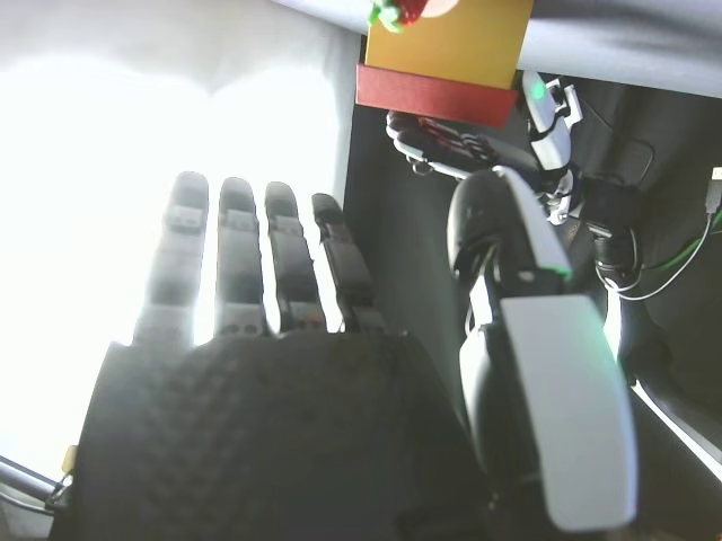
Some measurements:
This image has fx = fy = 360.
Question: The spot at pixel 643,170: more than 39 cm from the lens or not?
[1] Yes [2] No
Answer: [1] Yes

